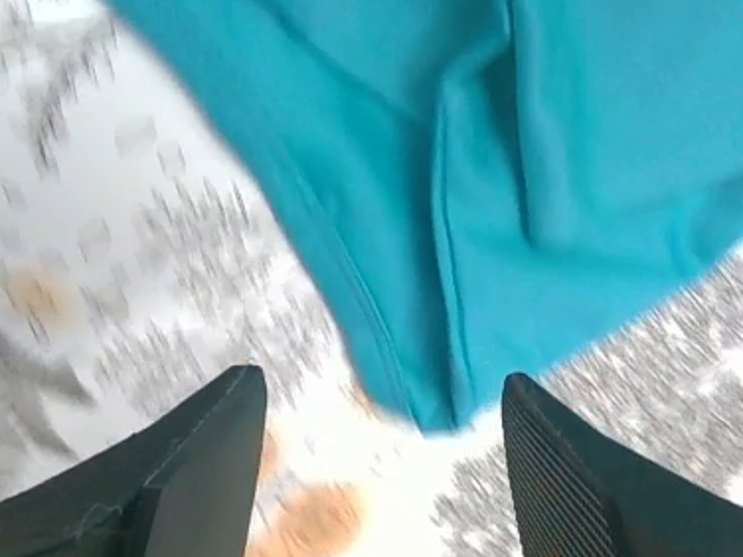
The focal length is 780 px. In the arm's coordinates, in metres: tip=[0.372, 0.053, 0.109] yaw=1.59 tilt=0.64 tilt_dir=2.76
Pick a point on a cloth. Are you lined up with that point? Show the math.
Cloth: at (520, 60)
Where the gripper would land if it went straight down: (292, 266)
Gap right in the image: about 0.058 m
Gap up in the image: about 0.060 m
Image right, in the arm's axes = (cos(yaw), sin(yaw)) = (cos(1.59), sin(1.59)) = (-0.019, 1.000)
Image up, in the arm's axes = (-sin(yaw), cos(yaw)) = (-1.000, -0.019)
Move = gap right * image right + gap up * image up = 0.058 * (-0.019, 1.000) + 0.060 * (-1.000, -0.019) = (-0.061, 0.057) m
Target = tip + move = (0.372, 0.053) + (-0.061, 0.057) = (0.311, 0.110) m
Distance to move = sqrt((-0.061)^2 + 0.057^2) = 0.083 m
Lined up (within 0.02 m)? 0.083 >= 0.02, so no
